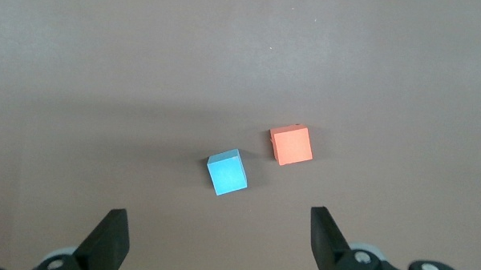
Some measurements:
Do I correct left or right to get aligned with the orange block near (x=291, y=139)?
Right.
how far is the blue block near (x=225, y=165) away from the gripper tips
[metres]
0.403 m.
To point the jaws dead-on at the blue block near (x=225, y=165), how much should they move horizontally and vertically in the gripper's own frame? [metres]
0.013 m left and 0.106 m down.
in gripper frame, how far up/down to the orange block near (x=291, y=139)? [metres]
0.059 m down.
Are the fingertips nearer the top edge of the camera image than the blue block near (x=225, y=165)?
No.
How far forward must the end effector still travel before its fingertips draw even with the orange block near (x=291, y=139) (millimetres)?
388 mm.
